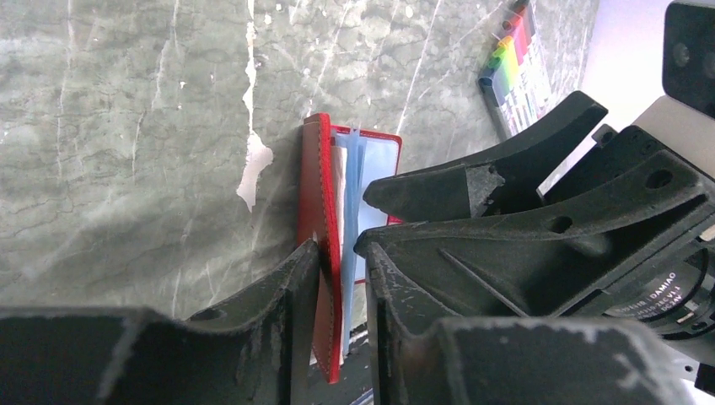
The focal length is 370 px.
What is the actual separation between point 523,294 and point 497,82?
0.228m

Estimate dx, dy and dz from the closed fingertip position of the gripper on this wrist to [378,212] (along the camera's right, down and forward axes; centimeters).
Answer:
(1.9, -1.3, 7.4)

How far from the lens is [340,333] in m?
0.152

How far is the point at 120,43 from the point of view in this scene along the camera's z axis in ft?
0.429

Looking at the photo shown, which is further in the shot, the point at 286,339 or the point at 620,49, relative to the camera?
the point at 620,49

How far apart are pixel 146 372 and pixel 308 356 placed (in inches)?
3.78

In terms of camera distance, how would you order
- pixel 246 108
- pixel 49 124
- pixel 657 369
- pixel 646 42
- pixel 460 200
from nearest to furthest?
1. pixel 657 369
2. pixel 49 124
3. pixel 246 108
4. pixel 460 200
5. pixel 646 42

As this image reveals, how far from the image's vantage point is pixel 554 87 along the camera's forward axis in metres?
0.488

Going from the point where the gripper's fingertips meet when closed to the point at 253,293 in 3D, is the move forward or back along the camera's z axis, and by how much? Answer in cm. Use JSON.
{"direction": "back", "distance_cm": 5.8}

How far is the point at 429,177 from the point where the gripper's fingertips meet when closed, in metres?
0.065

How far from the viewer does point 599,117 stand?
16.7 cm

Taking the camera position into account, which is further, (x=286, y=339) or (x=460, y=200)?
(x=460, y=200)

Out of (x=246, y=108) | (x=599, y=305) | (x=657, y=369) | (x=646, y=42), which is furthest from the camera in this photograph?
(x=646, y=42)

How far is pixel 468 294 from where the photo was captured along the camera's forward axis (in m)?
0.159

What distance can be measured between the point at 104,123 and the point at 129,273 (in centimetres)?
6.1

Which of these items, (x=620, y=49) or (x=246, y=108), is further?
(x=620, y=49)

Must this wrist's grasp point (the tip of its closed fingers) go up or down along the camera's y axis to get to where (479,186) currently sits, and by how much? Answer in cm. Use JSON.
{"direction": "up", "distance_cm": 2.7}

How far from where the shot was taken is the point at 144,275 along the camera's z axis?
0.154 metres

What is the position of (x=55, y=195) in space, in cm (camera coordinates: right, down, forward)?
(-10.6, -0.3, 12.7)

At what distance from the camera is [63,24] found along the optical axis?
11.9 cm

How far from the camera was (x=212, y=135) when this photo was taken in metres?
0.163

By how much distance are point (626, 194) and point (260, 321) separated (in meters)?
0.128

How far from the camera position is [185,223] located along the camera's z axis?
16.3 centimetres

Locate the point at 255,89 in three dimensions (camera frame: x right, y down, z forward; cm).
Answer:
(-4.8, -5.5, 17.3)

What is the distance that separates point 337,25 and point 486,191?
121 mm

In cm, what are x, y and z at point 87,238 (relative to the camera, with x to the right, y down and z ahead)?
(-10.2, 1.3, 13.6)
